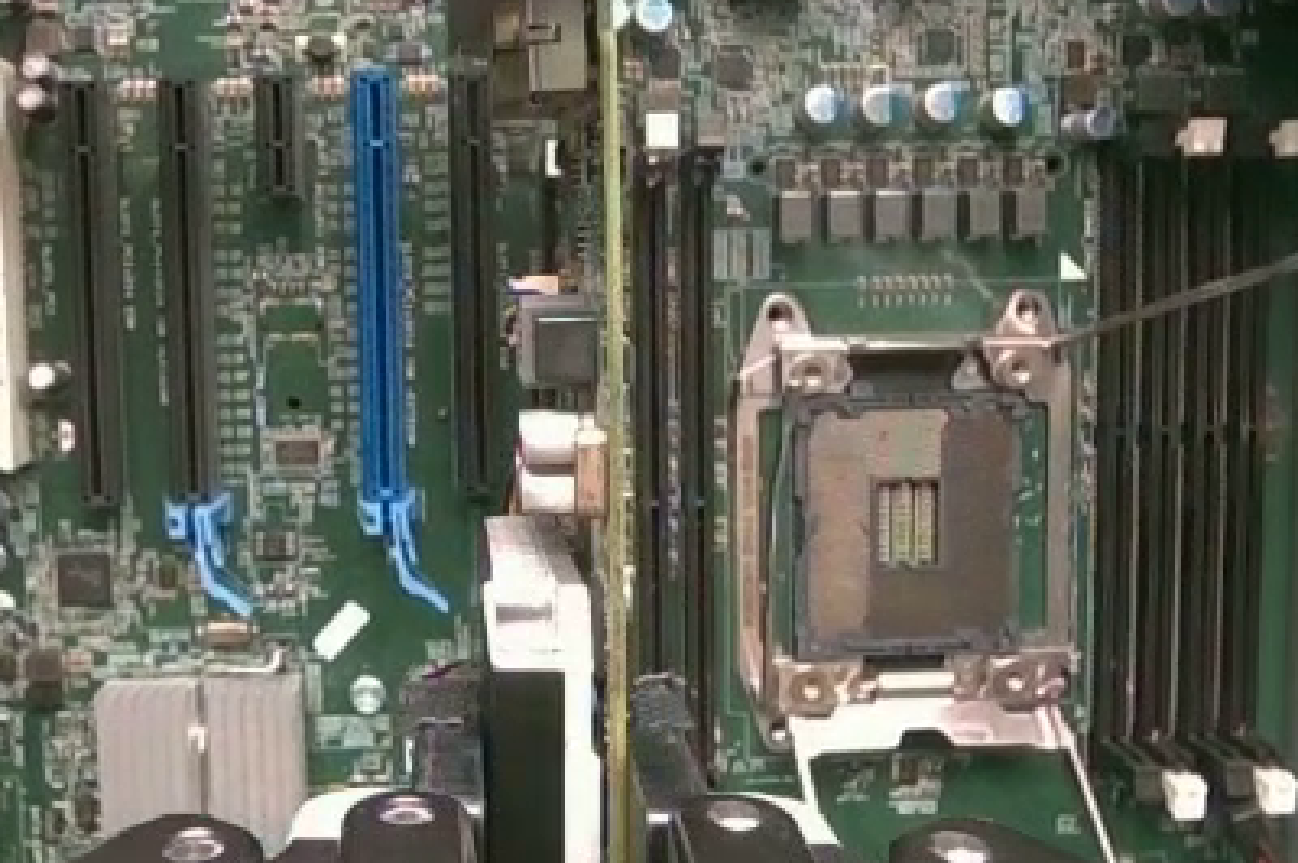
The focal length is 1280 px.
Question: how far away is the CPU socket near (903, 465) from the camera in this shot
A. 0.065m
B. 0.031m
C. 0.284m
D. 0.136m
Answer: C

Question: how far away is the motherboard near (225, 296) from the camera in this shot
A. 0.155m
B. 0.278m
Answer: B

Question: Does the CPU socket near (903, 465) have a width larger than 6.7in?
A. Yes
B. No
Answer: B

